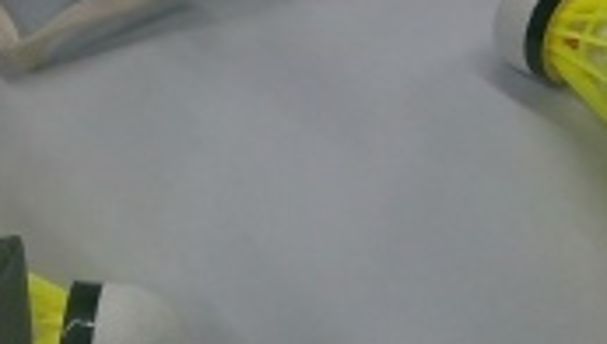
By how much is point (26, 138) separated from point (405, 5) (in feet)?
0.409

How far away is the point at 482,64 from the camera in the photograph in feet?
0.741

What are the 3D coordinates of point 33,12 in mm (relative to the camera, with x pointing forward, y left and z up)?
(260, 92, 54)

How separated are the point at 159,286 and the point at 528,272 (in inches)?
3.39

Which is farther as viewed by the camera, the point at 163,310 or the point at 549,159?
the point at 549,159

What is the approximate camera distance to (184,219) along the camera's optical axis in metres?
0.195

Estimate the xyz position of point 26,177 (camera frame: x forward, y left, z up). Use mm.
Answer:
(211, 78, -2)

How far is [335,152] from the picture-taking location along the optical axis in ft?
0.678

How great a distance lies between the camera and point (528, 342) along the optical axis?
163mm

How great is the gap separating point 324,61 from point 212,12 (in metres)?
0.047

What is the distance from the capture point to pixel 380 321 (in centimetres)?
16.9

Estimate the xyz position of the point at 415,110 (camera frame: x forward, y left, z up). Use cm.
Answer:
(21.5, -3.1, 1.7)

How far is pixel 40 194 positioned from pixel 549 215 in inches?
5.21

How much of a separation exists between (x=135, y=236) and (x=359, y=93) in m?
0.077

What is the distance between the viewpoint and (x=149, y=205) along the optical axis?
199 mm

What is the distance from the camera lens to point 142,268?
0.607 ft

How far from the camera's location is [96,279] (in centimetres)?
18.4

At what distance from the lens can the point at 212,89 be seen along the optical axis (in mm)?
229

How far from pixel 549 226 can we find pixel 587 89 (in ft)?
0.117
